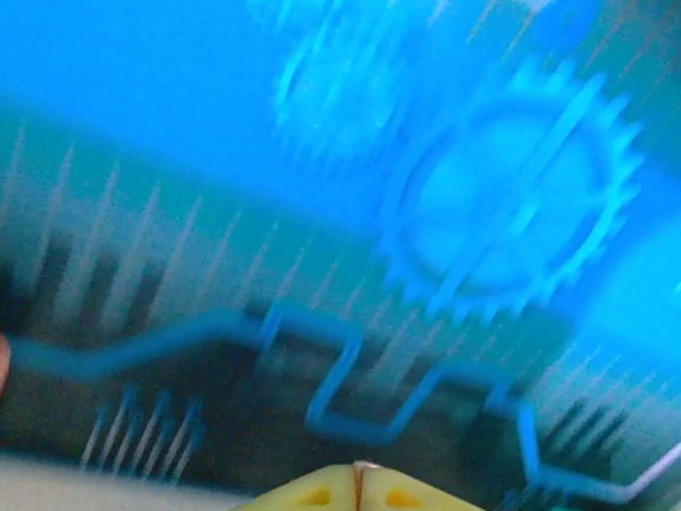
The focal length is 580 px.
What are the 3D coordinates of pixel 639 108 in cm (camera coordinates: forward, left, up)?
(55.4, -28.5, 14.0)

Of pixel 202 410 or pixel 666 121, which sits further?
pixel 202 410

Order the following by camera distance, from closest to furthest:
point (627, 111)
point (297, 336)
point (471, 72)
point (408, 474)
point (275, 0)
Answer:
point (275, 0) → point (471, 72) → point (627, 111) → point (297, 336) → point (408, 474)

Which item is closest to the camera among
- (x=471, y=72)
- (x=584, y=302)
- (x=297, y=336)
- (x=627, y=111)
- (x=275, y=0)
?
(x=275, y=0)

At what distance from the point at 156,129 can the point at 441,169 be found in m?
0.258

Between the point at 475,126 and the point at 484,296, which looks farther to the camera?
the point at 484,296

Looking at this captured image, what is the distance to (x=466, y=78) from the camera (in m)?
0.512

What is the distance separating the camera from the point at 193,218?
541mm

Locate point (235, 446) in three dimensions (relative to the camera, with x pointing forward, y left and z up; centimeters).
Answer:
(71.0, 13.0, -23.6)

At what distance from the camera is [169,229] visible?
54.2 centimetres

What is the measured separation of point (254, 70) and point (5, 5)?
181 mm

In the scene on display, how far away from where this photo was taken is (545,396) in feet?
2.493

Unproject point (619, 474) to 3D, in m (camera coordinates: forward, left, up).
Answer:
(0.887, -0.440, -0.345)

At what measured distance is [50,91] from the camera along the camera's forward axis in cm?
46.1

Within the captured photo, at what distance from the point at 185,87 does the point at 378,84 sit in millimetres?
159

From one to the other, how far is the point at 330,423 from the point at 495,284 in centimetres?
26.6

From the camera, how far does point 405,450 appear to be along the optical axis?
770mm

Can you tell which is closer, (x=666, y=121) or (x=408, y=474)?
(x=666, y=121)

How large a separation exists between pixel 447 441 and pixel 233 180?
47.1cm

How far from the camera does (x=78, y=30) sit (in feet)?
1.448

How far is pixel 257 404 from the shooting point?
0.679 m

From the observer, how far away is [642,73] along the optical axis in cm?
53.5

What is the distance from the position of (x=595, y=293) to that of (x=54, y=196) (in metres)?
0.579
